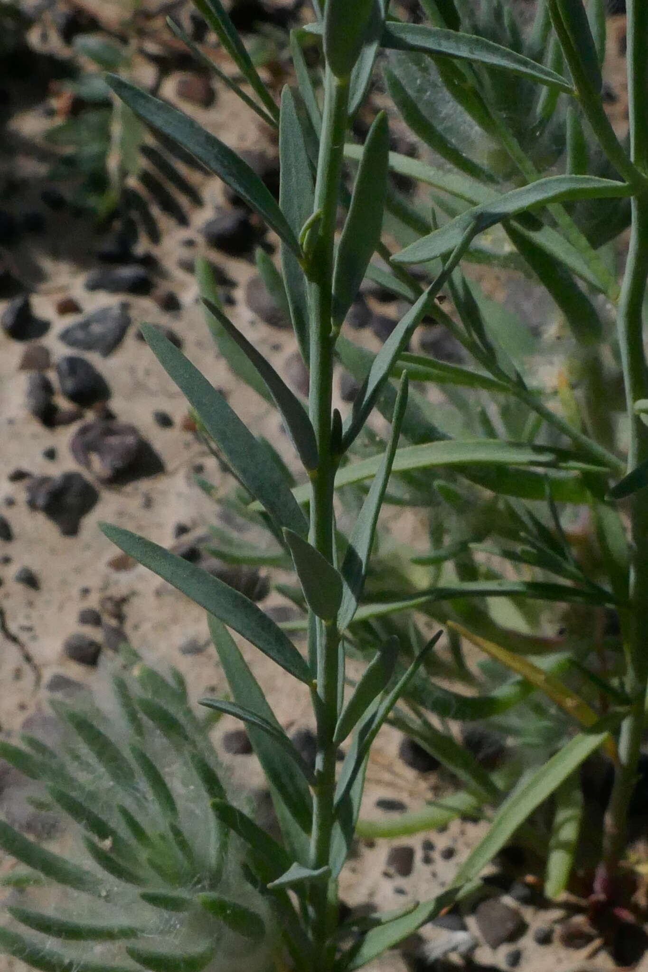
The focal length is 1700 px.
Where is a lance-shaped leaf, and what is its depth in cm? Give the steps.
Position in the image: (294, 208)
Endpoints: (296, 45), (305, 359)
Size in the image = sqrt((305 - 296)**2 + (359 - 45)**2) = 314 px
Physical size ~ 4.3 cm
Depth = focal length * physical size / size in the image = 1700 * 4.3 / 314 = 23.3 cm
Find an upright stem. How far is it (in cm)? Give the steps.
Position in the image: (323, 504)
Endpoints: (323, 967), (329, 76)
Size in the image = sqrt((329 - 323)**2 + (967 - 76)**2) = 891 px
Physical size ~ 11.8 cm
Depth = focal length * physical size / size in the image = 1700 * 11.8 / 891 = 22.5 cm
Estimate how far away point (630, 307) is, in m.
0.255
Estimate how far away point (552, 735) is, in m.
0.343
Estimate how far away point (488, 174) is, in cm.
29.1
